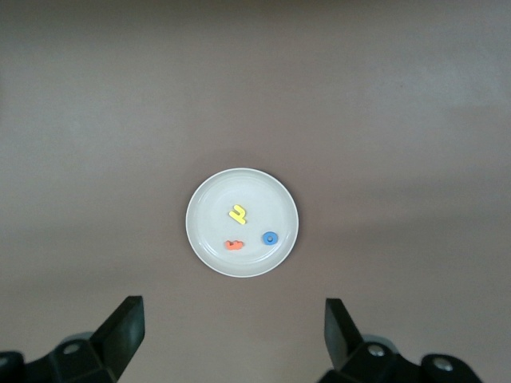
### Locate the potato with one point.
not in frame

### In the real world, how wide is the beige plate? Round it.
8 in

